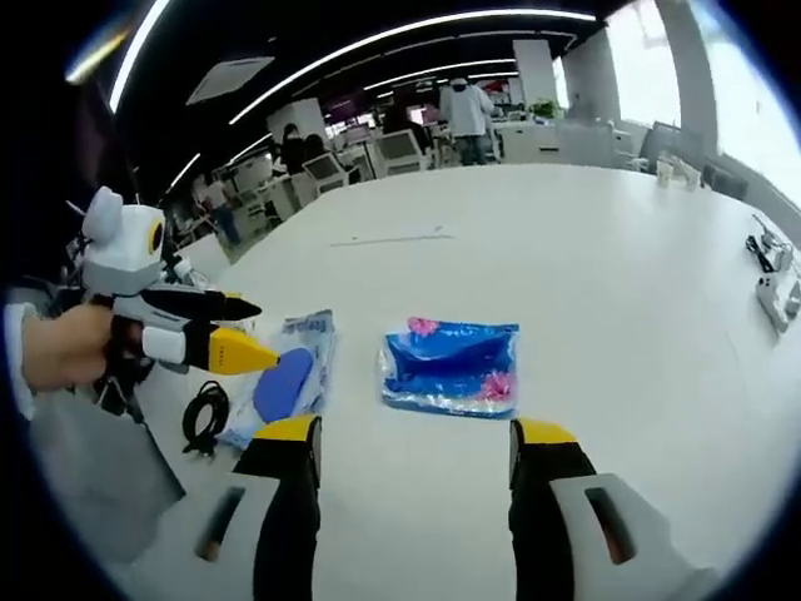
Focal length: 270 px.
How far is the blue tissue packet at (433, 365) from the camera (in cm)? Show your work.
Real size ≈ 13.3 cm
Edges: (381, 362), (516, 372)
Apparent size = sqrt((516 - 381)^2 + (372 - 362)^2) = 135 px
Depth = focal length * real size / apparent size = 270 * 13.3 / 135 = 26.6 cm
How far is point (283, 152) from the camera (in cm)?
277.6
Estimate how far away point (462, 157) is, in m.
2.405
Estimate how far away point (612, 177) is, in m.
0.602
